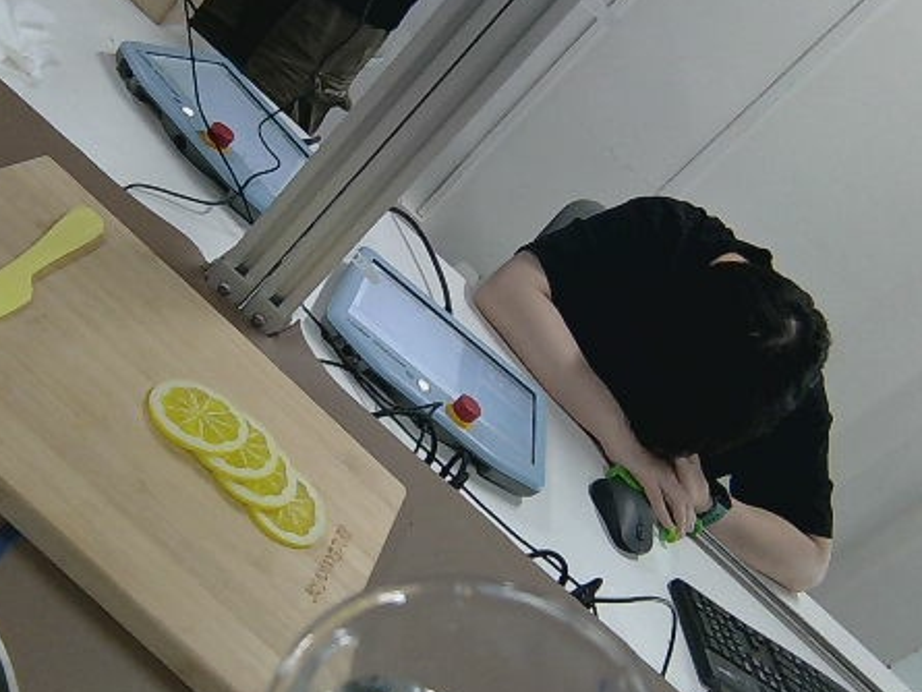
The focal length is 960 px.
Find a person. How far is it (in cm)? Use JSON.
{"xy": [674, 365], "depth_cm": 124.6}
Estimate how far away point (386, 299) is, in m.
1.079
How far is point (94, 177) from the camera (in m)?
0.683
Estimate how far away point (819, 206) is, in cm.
240.6
